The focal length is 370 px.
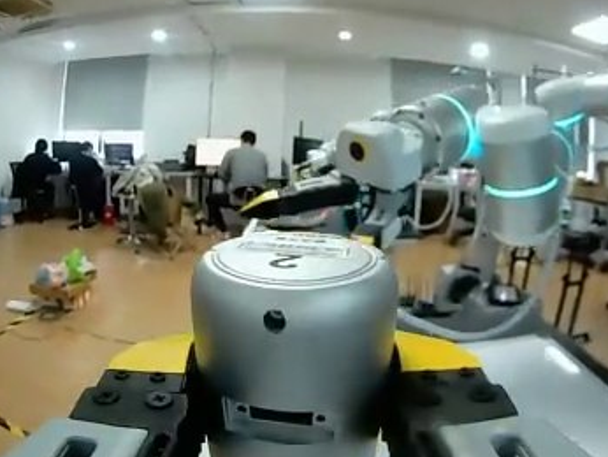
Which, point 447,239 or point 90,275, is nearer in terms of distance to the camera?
point 90,275

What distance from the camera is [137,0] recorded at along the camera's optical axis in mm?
3080

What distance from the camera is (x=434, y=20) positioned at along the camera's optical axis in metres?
3.424

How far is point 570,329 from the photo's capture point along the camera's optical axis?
1.829 metres

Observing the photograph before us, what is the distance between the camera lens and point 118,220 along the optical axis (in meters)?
4.595

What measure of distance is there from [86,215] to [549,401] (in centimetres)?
523.2

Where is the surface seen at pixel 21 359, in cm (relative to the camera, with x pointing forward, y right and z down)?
(145.1, -145.3, 75.1)

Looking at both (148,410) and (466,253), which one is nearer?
(148,410)

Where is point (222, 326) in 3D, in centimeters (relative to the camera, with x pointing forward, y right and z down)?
(7.7, -1.7, 2.1)

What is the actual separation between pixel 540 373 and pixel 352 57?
4773 mm

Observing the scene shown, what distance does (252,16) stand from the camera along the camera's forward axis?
3530 millimetres

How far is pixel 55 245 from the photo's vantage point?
337.0 centimetres

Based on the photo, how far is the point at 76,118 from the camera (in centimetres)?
455.6

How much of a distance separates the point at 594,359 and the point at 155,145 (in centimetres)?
516.4

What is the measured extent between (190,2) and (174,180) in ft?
7.429

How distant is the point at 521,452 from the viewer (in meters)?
0.051

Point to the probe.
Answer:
(294, 338)

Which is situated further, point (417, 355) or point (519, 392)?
point (519, 392)
